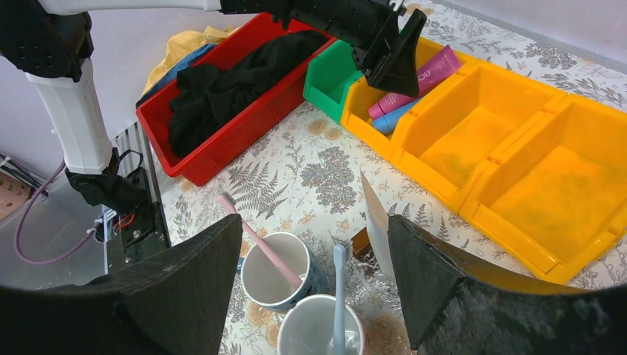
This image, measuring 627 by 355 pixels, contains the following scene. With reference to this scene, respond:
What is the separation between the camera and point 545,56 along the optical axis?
49.9 centimetres

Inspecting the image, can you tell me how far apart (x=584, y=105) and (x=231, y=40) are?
27.12 inches

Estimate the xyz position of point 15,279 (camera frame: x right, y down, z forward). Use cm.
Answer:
(-63.9, 20.8, 67.2)

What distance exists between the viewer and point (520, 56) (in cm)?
51.6

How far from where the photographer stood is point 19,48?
0.343 metres

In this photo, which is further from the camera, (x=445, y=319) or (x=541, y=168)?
(x=541, y=168)

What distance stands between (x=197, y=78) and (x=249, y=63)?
0.532ft

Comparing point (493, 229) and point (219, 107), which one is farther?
point (219, 107)

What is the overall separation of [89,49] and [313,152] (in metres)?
0.351

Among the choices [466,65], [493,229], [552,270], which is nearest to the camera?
[552,270]

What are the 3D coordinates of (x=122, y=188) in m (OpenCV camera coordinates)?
(-0.367, 0.015, 0.600)

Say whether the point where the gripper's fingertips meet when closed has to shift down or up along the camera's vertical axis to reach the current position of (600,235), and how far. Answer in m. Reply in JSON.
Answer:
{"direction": "down", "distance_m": 0.030}

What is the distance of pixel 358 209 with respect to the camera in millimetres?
470

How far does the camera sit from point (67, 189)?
79.6 centimetres

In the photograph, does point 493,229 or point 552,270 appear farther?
point 493,229

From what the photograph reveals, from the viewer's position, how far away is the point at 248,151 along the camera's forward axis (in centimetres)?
62.7

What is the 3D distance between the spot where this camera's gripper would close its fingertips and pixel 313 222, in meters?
0.340

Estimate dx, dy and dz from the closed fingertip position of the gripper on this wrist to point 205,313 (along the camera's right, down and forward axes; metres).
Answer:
(-0.034, 0.023, -0.049)

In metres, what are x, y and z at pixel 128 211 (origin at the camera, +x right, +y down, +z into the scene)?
(-0.372, 0.059, 0.628)

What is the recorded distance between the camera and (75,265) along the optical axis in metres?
0.624

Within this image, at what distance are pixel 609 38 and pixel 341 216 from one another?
461 mm

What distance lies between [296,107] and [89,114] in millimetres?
346

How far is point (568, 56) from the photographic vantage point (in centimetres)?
48.3

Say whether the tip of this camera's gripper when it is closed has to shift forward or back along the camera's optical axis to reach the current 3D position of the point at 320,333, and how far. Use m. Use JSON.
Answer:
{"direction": "forward", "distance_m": 0.189}

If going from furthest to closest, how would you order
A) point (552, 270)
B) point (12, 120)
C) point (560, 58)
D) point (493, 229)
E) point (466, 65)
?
point (12, 120), point (560, 58), point (466, 65), point (493, 229), point (552, 270)

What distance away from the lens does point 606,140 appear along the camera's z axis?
353 mm

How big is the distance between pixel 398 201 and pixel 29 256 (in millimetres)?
802
